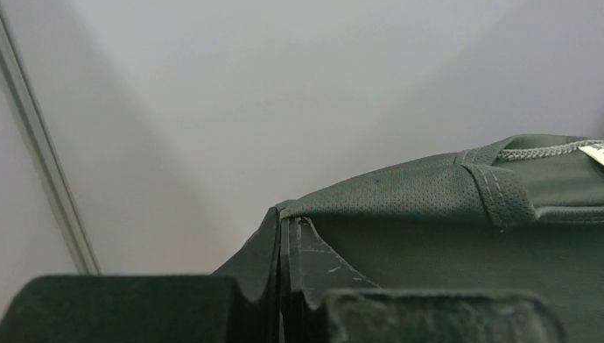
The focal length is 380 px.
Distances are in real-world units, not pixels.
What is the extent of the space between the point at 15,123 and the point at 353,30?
1.848 ft

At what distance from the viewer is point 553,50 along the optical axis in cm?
75.3

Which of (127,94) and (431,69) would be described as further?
(431,69)

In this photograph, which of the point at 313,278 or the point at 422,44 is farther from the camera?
the point at 422,44

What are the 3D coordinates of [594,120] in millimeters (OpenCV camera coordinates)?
(671, -117, 882)

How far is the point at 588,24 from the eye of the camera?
0.737 metres

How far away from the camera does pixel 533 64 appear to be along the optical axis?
0.763m

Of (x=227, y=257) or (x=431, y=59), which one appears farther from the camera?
(x=227, y=257)

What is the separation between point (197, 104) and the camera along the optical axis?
661 mm

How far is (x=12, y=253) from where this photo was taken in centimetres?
53.4

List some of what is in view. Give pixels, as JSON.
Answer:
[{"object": "cloth", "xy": [471, 243]}]

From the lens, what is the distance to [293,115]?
714mm

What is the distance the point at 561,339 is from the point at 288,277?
0.183 feet

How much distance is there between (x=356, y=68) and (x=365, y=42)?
0.048 meters

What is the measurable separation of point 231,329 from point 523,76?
89.2cm

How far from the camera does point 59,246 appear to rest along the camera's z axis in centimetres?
68.2

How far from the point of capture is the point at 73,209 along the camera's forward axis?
711 millimetres

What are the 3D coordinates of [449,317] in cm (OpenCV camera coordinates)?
(1.2, 1.2, 3.3)
